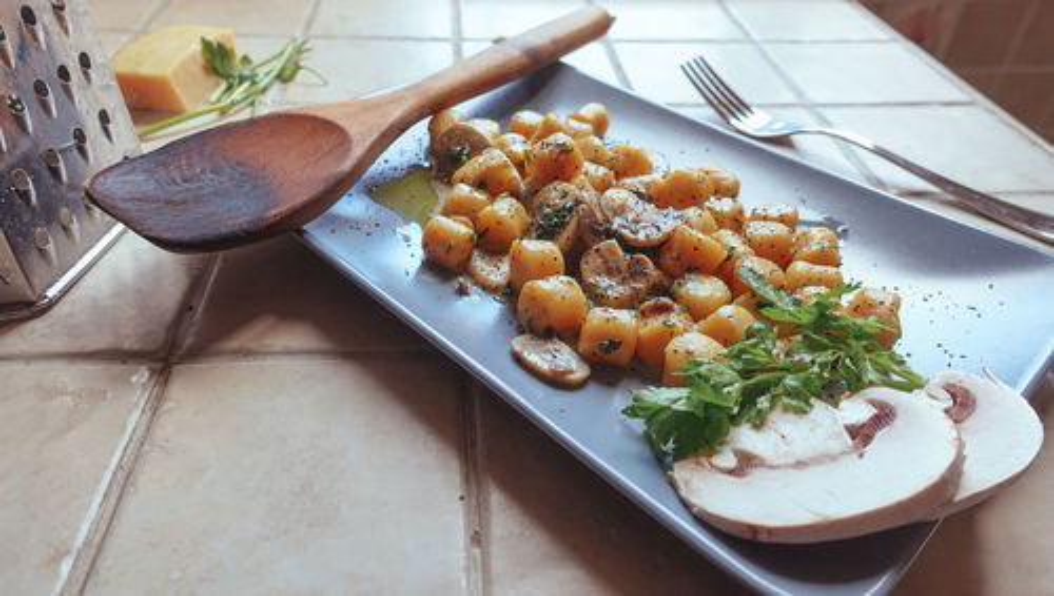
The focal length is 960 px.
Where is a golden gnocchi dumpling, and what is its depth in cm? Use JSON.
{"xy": [660, 329], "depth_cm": 35.3}
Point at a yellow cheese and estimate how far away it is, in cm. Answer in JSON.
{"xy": [167, 68], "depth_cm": 53.3}
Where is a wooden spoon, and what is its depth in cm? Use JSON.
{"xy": [304, 150], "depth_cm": 42.4}
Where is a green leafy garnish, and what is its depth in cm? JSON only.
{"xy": [770, 373], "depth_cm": 31.4}
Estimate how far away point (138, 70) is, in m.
0.533
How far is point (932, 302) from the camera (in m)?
0.387
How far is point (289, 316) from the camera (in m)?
0.393
